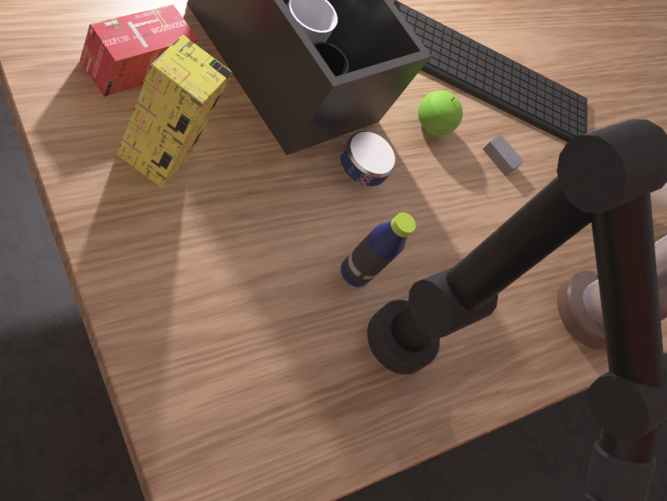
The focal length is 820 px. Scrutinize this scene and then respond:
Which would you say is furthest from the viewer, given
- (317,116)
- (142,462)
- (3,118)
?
(3,118)

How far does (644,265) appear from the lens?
0.831 m

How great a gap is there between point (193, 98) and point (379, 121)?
46.1 cm

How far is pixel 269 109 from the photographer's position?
1231 mm

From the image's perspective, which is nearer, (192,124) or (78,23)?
(192,124)

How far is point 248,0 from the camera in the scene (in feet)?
3.865

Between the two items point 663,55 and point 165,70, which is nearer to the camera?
point 165,70

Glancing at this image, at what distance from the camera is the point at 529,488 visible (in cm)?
188.6

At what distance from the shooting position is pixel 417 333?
42.77 inches

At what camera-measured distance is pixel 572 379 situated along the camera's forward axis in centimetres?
127.7

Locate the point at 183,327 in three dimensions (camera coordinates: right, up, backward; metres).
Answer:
(-0.190, -0.098, -1.037)

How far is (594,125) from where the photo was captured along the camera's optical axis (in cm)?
160.7

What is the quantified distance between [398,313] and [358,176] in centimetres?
23.6

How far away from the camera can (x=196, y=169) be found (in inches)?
45.57

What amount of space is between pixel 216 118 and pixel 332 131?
7.05 inches

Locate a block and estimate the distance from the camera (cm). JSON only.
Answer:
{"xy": [503, 155], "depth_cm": 141.4}

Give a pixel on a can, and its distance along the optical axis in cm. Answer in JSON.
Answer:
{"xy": [368, 159], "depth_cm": 125.9}

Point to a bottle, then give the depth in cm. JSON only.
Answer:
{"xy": [377, 250], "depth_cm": 110.2}

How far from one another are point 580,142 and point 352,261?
0.440 meters

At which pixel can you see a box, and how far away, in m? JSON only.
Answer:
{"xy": [130, 47], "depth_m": 1.108}

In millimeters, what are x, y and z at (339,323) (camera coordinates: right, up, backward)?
(9, -102, -1141)
